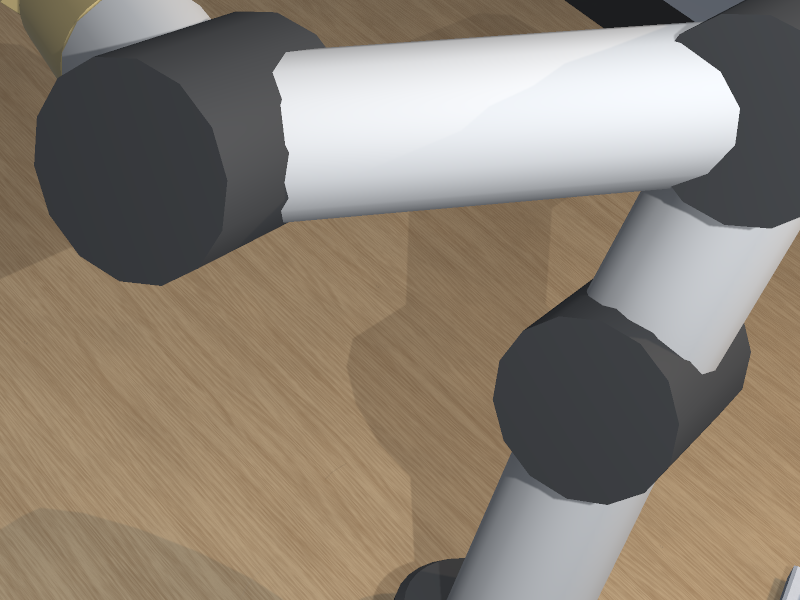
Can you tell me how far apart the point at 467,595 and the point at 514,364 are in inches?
5.44

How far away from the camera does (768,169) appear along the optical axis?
748 mm

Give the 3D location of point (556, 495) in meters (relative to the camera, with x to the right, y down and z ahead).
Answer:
(0.072, 0.089, 0.860)

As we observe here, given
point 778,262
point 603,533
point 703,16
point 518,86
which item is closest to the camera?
point 518,86

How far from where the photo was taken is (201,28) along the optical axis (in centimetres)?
73.0

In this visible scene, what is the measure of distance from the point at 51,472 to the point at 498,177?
359mm

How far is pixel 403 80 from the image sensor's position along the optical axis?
722 millimetres

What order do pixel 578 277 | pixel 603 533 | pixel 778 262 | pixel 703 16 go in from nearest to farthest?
pixel 778 262, pixel 603 533, pixel 578 277, pixel 703 16

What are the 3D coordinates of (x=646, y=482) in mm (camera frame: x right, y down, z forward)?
(107, 79, 818)

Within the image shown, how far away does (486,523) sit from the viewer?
0.90 meters

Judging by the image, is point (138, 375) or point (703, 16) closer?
point (138, 375)

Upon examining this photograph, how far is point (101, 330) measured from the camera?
3.645ft

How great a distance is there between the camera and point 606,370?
811 mm

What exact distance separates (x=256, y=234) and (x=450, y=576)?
11.90 inches

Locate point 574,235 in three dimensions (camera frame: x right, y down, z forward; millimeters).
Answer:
(132, -49, 1427)

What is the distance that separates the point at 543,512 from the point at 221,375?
304mm

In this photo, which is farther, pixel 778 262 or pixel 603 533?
pixel 603 533

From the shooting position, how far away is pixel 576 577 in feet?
2.89

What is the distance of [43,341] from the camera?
3.550ft

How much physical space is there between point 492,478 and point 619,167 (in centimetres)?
40.0

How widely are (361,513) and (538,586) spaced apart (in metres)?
0.18

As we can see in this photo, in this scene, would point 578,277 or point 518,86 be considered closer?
point 518,86

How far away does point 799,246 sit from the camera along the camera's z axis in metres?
1.55
